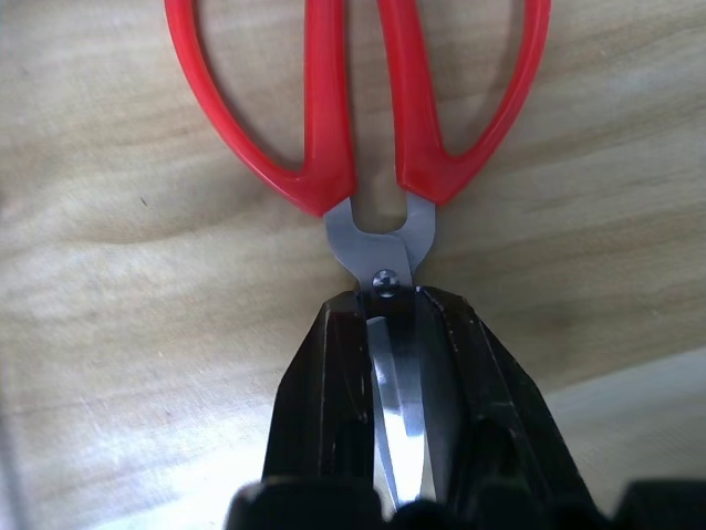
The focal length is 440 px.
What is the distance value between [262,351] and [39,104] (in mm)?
83

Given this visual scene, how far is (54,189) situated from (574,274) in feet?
0.438

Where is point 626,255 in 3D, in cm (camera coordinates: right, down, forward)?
(7.2, -0.3, 11.3)

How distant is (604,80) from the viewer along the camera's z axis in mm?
112

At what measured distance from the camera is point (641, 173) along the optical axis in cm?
11.3

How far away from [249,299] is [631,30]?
12.0 centimetres

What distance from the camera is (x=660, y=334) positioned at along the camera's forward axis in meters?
0.114

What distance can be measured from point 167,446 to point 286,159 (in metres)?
0.078

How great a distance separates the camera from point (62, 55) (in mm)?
107

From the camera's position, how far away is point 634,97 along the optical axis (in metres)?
0.112

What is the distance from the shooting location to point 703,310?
115 mm

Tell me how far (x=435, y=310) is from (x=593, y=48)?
0.275 ft

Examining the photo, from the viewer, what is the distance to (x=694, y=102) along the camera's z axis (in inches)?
4.45

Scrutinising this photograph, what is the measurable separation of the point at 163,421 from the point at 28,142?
0.254ft

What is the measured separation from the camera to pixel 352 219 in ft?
0.345

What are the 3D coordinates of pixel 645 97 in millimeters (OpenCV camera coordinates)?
(76, -44, 113)

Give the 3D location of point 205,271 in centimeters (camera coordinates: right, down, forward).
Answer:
(-3.7, 0.2, 10.9)

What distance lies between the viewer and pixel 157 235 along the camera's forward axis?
10.8 centimetres
